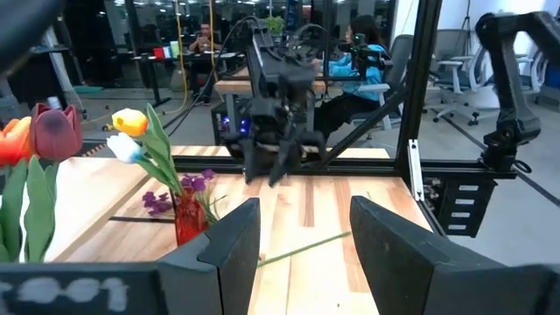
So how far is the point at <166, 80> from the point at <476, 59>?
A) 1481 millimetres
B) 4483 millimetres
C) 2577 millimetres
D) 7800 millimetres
B

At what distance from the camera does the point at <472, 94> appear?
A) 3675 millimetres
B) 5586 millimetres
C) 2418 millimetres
A

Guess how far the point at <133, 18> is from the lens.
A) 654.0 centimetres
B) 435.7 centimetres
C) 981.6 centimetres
B

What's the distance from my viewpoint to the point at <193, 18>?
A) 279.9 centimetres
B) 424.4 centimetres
B

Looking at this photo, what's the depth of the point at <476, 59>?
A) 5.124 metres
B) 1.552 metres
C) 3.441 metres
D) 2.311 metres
C

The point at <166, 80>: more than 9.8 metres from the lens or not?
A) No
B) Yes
A

